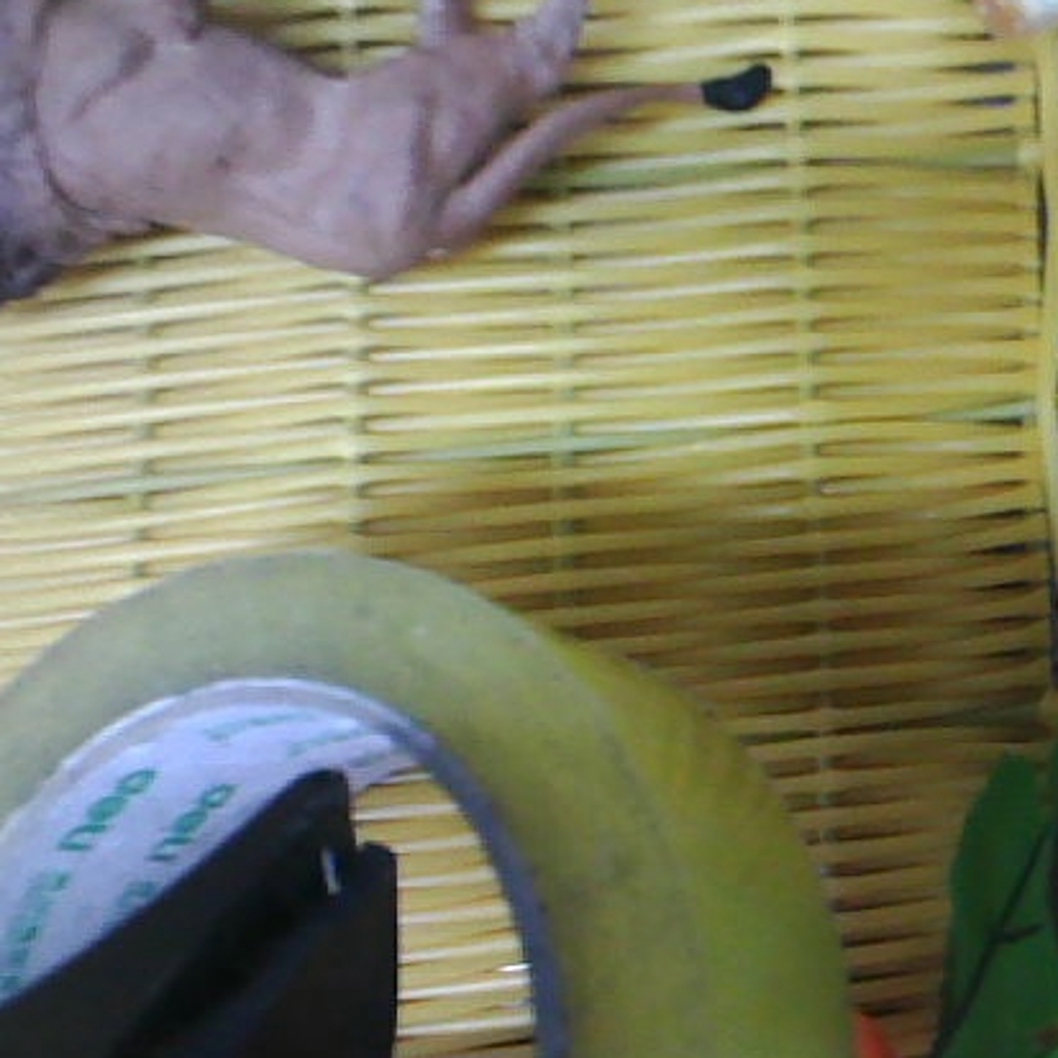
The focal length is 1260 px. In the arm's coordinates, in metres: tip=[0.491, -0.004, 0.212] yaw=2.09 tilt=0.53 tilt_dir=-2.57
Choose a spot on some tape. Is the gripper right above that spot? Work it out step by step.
Tape: at (641, 846)
Where the gripper would land: (723, 844)
Gap right in the picture ~ -0.008 m
Gap up in the picture ~ 0.001 m
Picture right, in the arm's axes = (cos(yaw), sin(yaw)) = (cos(2.09), sin(2.09)) = (-0.496, 0.868)
Picture up, in the arm's axes = (-sin(yaw), cos(yaw)) = (-0.868, -0.496)
Move = gap right * picture right + gap up * picture up = -0.008 * (-0.496, 0.868) + 0.001 * (-0.868, -0.496) = (0.003, -0.007) m
New position = tip + move = (0.491, -0.004) + (0.003, -0.007) = (0.494, -0.011) m
Length of the move = sqrt(0.003**2 + (-0.007)**2) = 0.008 m
Lined up (within 0.02 m)? 0.008 < 0.02, so yes
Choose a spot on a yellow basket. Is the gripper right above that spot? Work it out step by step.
Yellow basket: at (984, 365)
Where the gripper would land: (723, 844)
Gap right in the picture ~ 0.042 m
Gap up in the picture ~ 0.068 m
Picture right, in the arm's axes = (cos(yaw), sin(yaw)) = (cos(2.09), sin(2.09)) = (-0.496, 0.868)
Picture up, in the arm's axes = (-sin(yaw), cos(yaw)) = (-0.868, -0.496)
Move = gap right * picture right + gap up * picture up = 0.042 * (-0.496, 0.868) + 0.068 * (-0.868, -0.496) = (-0.080, 0.003) m
New position = tip + move = (0.491, -0.004) + (-0.080, 0.003) = (0.411, -0.001) m
Length of the move = sqrt((-0.080)**2 + 0.003**2) = 0.080 m
Lined up (within 0.02 m)? 0.080 >= 0.02, so no
